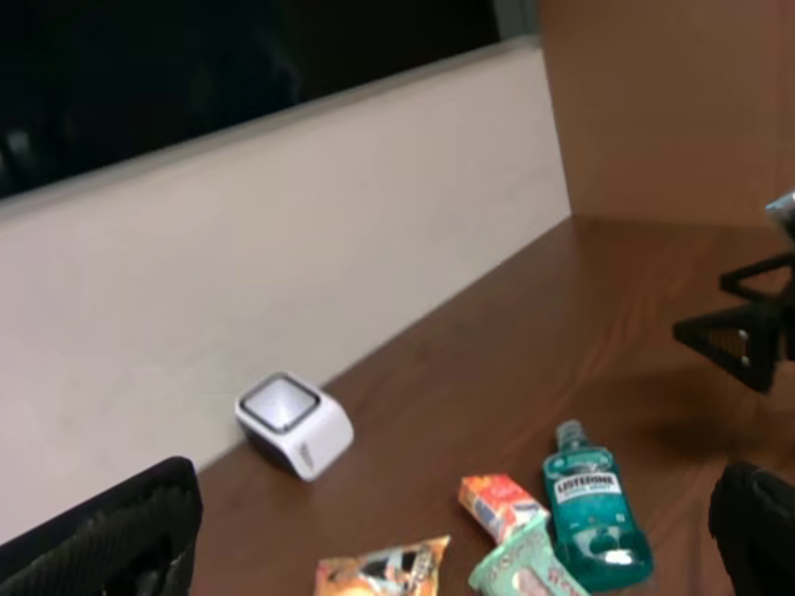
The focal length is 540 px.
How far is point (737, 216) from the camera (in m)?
0.961
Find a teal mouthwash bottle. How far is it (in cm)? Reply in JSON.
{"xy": [600, 538], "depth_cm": 43.4}
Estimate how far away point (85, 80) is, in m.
0.583
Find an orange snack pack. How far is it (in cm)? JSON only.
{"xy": [504, 507], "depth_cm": 48.4}
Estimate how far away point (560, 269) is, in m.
0.976
